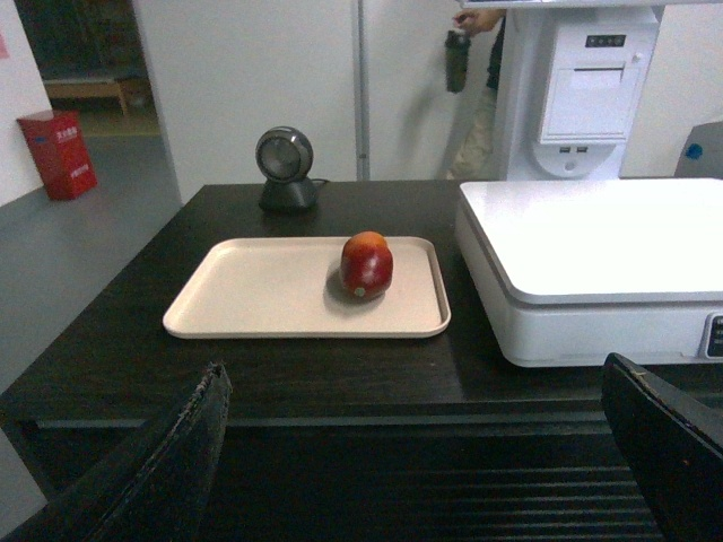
The estimated width of the dark red mango at 367,265 is 5.9 cm.
Between the round black scanner at 285,168 and the dark red mango at 367,265, the one more in the foreground is the dark red mango.
The distance between the lens and the flat beige tray at 261,294 is 53.7 cm.
